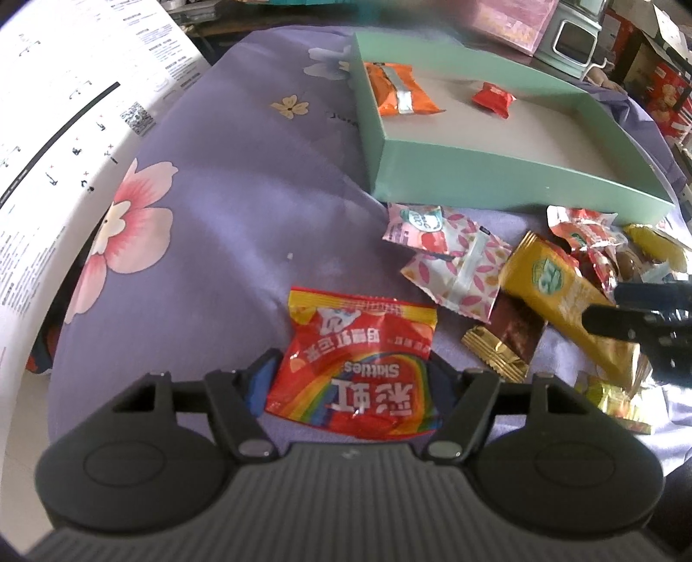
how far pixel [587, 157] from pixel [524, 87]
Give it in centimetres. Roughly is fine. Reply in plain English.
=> As the crow flies, pixel [587, 157] to pixel [524, 87] is 13 centimeters.
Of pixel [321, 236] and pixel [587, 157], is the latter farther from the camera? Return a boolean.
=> True
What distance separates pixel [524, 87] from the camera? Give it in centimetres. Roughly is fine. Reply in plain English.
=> From where the picture was taken, pixel [524, 87] is about 35 centimeters away.
